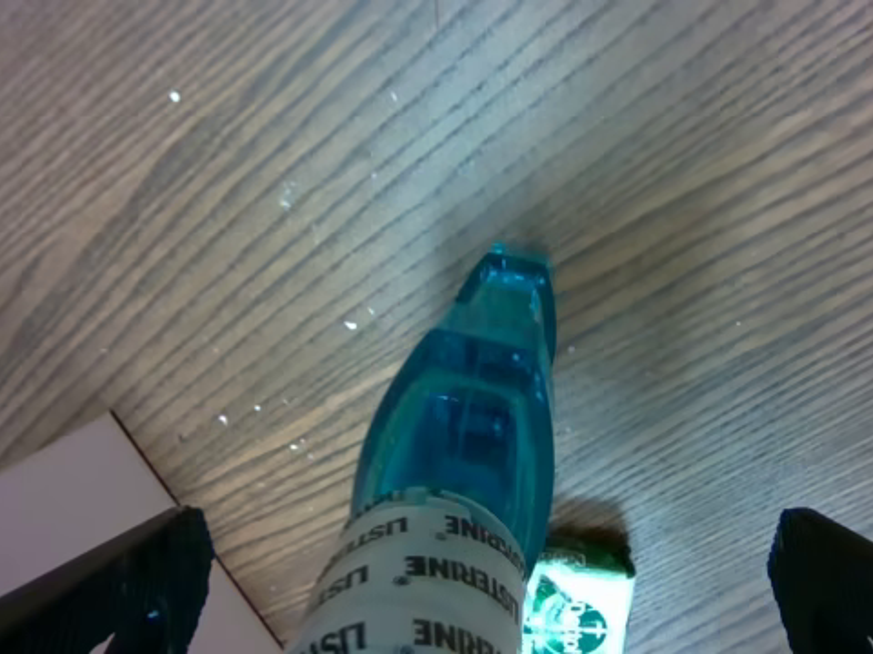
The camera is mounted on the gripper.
Query: If the camera were focused on the Listerine bottle at <428, 569>, would switching to the green packet at <579, 598> mean focusing farther away?
Result: yes
Query: A rangefinder aimed at the Listerine bottle at <428, 569> accidentally measured the green packet at <579, 598> instead. Is the resulting reading for the Listerine bottle at <428, 569> too low or too high?
Result: too high
Query: Suppose the Listerine bottle at <428, 569> was accidentally set down in the green packet at <579, 598>'s spot. To return it, should it go left or right in this view?
Result: left
Query: With the camera held level facing south, which way from centre lies the green packet at <579, 598>, east or west?
Result: west
